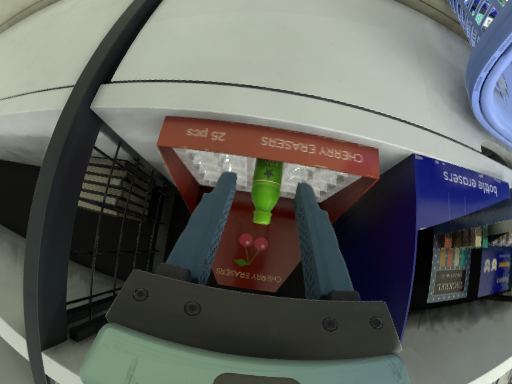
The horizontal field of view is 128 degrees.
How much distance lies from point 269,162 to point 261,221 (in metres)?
0.043

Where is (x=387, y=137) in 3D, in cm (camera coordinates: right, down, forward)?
(10.3, -4.3, 15.6)

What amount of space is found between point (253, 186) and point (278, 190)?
1.9 centimetres

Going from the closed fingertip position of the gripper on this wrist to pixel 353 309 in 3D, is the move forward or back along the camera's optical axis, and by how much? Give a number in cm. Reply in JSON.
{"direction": "back", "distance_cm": 11.1}

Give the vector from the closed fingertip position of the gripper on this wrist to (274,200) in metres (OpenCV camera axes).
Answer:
(0.006, 0.009, -0.002)

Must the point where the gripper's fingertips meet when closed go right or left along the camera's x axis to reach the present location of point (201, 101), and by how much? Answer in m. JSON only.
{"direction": "left", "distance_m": 0.047}

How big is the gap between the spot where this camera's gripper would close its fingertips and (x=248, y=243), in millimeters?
147

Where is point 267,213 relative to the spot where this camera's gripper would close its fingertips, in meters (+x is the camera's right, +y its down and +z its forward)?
(0.001, 0.019, -0.004)

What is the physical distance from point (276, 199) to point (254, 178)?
2.2 centimetres

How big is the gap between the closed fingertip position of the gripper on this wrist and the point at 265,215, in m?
0.021

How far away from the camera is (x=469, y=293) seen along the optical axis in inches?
16.32

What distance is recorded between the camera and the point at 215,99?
0.157 meters

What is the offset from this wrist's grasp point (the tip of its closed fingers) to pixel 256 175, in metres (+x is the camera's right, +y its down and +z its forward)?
(-0.007, -0.009, 0.001)

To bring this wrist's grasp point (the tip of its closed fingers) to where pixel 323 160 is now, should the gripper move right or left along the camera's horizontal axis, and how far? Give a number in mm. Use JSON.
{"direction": "right", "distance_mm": 42}

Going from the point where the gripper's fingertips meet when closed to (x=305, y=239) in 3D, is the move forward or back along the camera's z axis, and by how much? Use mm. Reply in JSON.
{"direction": "back", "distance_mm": 53}

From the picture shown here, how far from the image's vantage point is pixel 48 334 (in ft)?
0.357

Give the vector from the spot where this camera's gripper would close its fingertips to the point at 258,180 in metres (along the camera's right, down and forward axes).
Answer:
(-0.006, -0.005, -0.002)

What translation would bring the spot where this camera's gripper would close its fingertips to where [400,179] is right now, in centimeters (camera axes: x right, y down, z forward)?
(12.1, -0.8, 0.7)

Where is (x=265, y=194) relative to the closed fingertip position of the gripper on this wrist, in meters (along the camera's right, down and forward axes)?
(-0.001, 0.005, -0.006)

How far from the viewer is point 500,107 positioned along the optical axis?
0.476 ft
